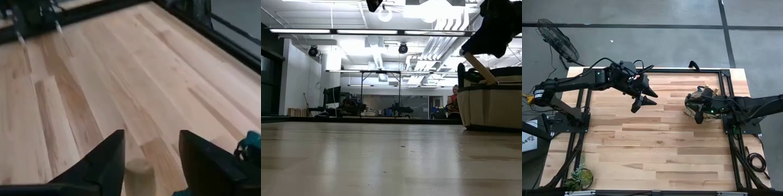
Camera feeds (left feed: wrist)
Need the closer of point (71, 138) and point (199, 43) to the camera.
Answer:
Point (71, 138).
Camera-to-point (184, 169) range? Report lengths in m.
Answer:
About 0.096 meters.
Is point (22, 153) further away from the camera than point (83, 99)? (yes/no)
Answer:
No.
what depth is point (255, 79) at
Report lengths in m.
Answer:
About 0.397 meters.
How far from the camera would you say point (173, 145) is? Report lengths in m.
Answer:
About 0.320 meters.
